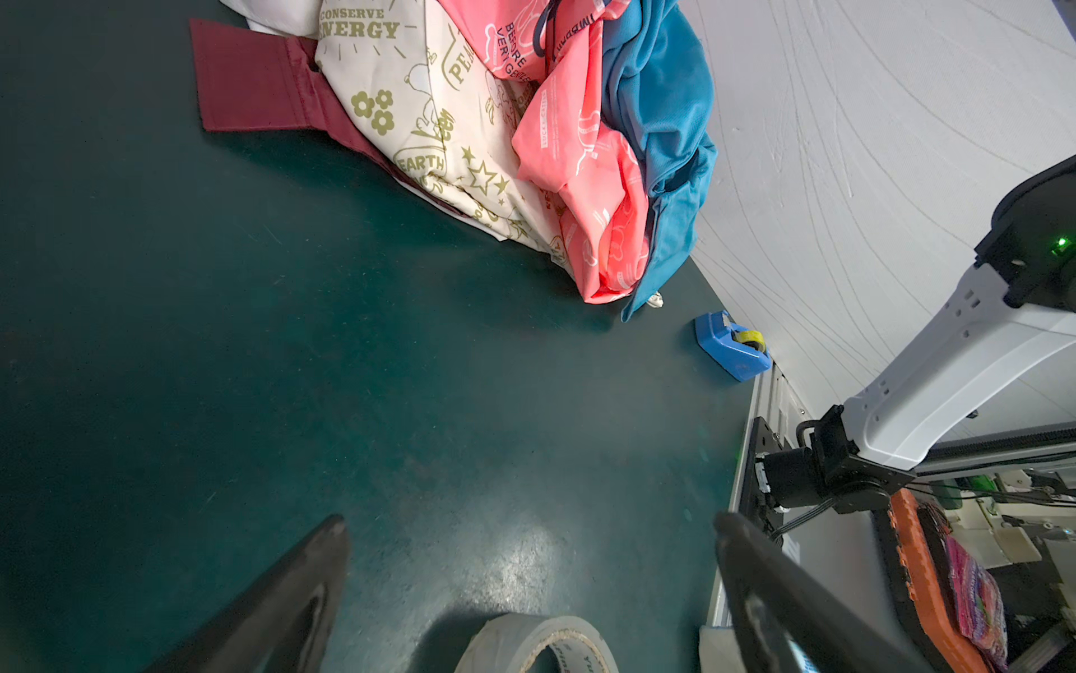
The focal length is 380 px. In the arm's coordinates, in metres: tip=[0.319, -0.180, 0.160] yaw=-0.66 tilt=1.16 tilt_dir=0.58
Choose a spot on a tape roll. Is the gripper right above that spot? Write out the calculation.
Tape roll: pixel (510, 641)
Where the gripper would land: (354, 575)
Error right in the picture ~ 0.076 m
Error up in the picture ~ -0.027 m
Picture right, in the arm's axes = (cos(yaw), sin(yaw)) = (cos(-0.66), sin(-0.66)) = (0.790, -0.613)
Picture up, in the arm's axes = (-sin(yaw), cos(yaw)) = (0.613, 0.790)
Move = error right * picture right + error up * picture up = 0.076 * (0.790, -0.613) + (-0.027) * (0.613, 0.790) = (0.043, -0.068) m
New position = tip + move = (0.319, -0.180) + (0.043, -0.068) = (0.362, -0.248) m
Distance to move = sqrt(0.043**2 + (-0.068)**2) = 0.080 m
Lined up (within 0.02 m)? 0.080 >= 0.02, so no
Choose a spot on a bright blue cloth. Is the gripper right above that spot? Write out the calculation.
Bright blue cloth: pixel (655, 73)
Where the gripper would land: (354, 575)
Error right in the picture ~ 0.116 m
Error up in the picture ~ 0.338 m
Picture right, in the arm's axes = (cos(yaw), sin(yaw)) = (cos(-0.66), sin(-0.66)) = (0.790, -0.613)
Picture up, in the arm's axes = (-sin(yaw), cos(yaw)) = (0.613, 0.790)
Move = error right * picture right + error up * picture up = 0.116 * (0.790, -0.613) + 0.338 * (0.613, 0.790) = (0.299, 0.196) m
New position = tip + move = (0.319, -0.180) + (0.299, 0.196) = (0.618, 0.016) m
Distance to move = sqrt(0.299**2 + 0.196**2) = 0.358 m
Lined up (within 0.02 m)? 0.358 >= 0.02, so no
